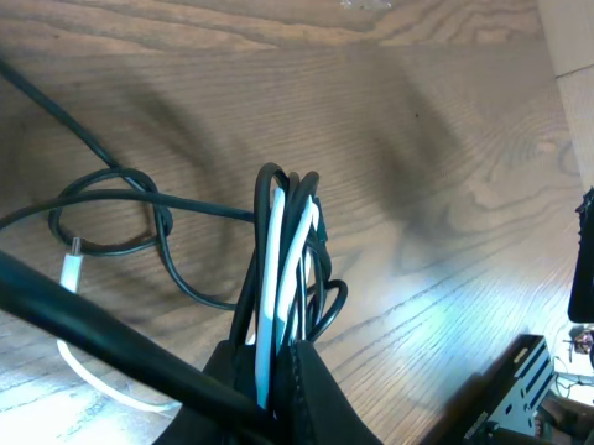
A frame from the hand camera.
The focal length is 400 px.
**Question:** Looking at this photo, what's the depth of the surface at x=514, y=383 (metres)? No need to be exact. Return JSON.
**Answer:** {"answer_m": 0.46}

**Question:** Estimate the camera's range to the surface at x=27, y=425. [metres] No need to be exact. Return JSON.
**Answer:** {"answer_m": 0.19}

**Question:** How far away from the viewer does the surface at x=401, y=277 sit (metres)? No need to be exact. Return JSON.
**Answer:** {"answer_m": 0.39}

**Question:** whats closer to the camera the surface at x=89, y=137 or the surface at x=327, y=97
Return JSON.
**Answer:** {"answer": "surface at x=89, y=137"}

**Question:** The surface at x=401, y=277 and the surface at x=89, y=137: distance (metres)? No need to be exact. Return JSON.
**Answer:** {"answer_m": 0.30}

